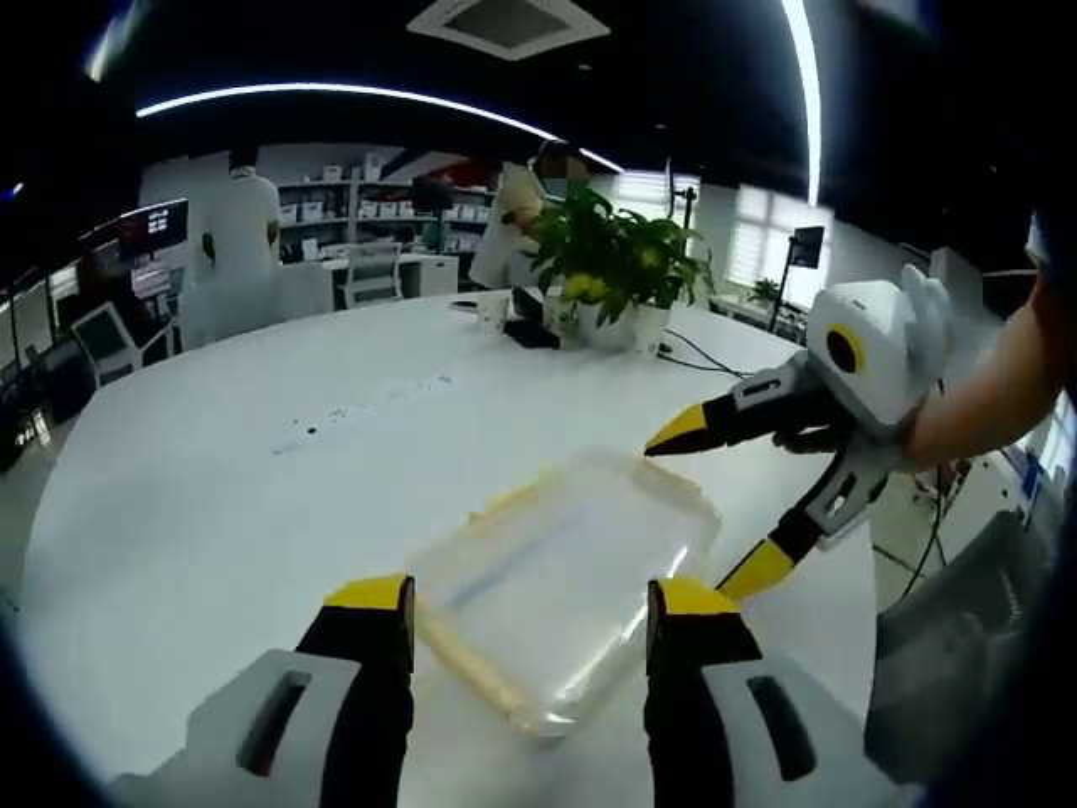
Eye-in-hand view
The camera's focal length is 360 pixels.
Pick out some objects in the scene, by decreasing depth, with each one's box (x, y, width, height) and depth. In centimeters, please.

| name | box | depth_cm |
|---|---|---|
| green potted plant | [749, 279, 30, 29] | 356.3 |
| black monitor | [411, 177, 43, 37] | 346.3 |
| gray office chair | [338, 242, 64, 68] | 258.6 |
| black monitor | [789, 226, 36, 42] | 203.7 |
| white cup | [544, 291, 32, 57] | 74.0 |
| white cup | [478, 290, 32, 43] | 69.8 |
| white cup | [633, 305, 37, 54] | 63.6 |
| green potted plant | [535, 189, 179, 159] | 59.2 |

